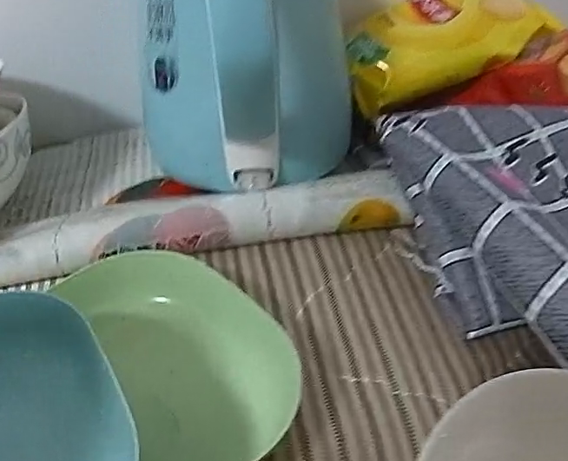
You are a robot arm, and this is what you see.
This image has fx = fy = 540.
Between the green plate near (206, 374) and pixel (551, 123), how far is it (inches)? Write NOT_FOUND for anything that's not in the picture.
10.1 inches.

